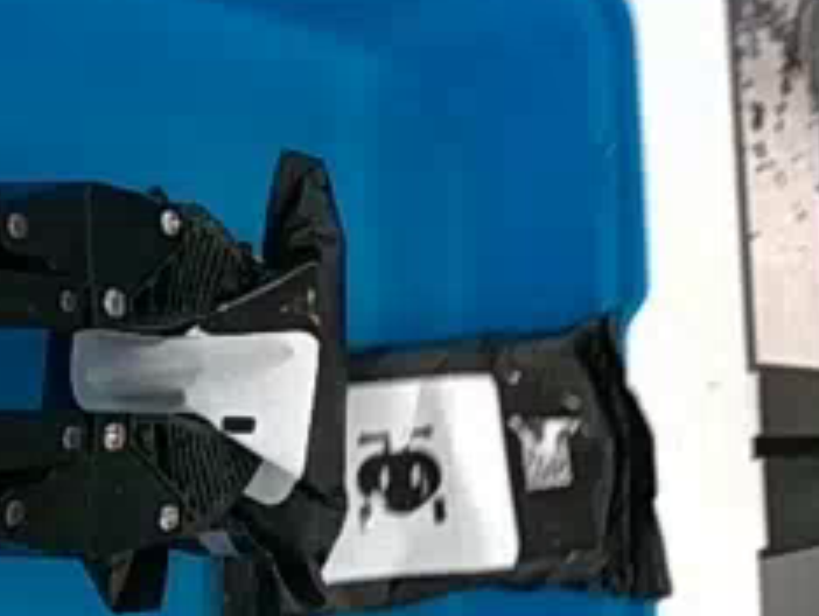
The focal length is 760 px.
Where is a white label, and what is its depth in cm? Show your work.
Location: (432, 519)
Opposite edges: (407, 382), (423, 574)
Size in the image = sqrt((423 - 407)^2 + (574 - 382)^2) = 193 px
Actual size: about 5.0 cm
Depth = focal length * actual size / size in the image = 760 * 5.0 / 193 = 19.7 cm
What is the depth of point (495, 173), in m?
0.283
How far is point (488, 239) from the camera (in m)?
0.284
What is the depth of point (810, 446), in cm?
151.1
